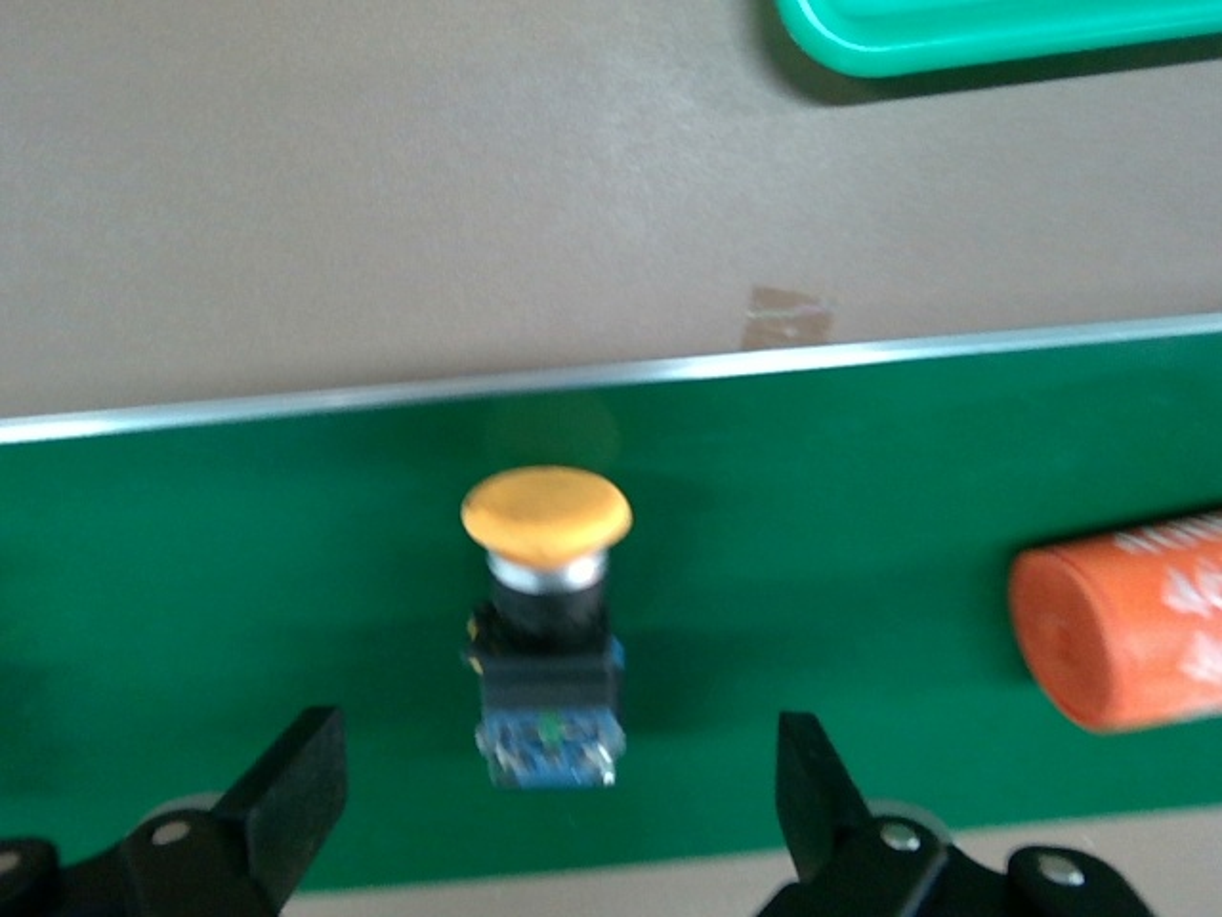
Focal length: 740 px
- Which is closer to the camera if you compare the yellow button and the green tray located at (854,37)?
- the yellow button
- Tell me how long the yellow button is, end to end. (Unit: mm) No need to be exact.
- 41 millimetres
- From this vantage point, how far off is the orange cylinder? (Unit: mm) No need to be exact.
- 174 millimetres
